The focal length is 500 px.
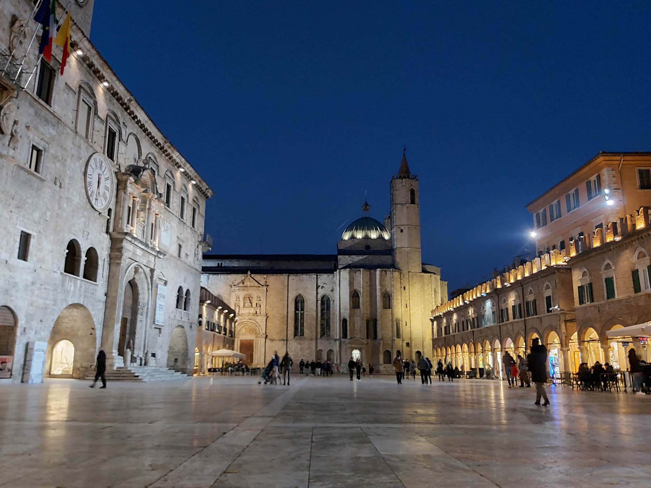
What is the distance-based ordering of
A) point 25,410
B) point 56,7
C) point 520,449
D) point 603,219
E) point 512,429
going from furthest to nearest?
point 603,219 > point 56,7 > point 25,410 > point 512,429 > point 520,449

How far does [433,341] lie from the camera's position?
211 ft

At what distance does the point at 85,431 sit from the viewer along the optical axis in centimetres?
692

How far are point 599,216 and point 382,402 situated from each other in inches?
942

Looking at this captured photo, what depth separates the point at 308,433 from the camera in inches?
282

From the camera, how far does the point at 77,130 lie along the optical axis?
77.9ft

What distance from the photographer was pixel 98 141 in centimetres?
2591

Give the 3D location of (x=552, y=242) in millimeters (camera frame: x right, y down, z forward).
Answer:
(16927, -109, 37375)

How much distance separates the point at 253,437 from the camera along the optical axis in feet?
22.1

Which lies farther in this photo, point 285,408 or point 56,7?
point 56,7

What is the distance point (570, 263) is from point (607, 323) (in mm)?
5091

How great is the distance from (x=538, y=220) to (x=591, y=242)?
1248cm

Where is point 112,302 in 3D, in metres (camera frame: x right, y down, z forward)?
(-11.29, 3.10, 26.61)

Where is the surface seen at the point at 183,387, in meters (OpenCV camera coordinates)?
(-5.73, 5.82, 20.27)

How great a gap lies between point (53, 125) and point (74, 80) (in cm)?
325

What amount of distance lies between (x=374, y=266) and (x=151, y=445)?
199ft

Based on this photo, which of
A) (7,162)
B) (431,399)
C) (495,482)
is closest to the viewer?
(495,482)

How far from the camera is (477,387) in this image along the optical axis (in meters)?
23.0

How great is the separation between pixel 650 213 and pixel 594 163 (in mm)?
9303

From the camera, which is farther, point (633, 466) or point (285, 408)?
point (285, 408)

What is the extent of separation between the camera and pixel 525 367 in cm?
2469

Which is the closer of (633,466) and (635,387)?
(633,466)

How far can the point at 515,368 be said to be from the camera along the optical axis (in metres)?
26.6
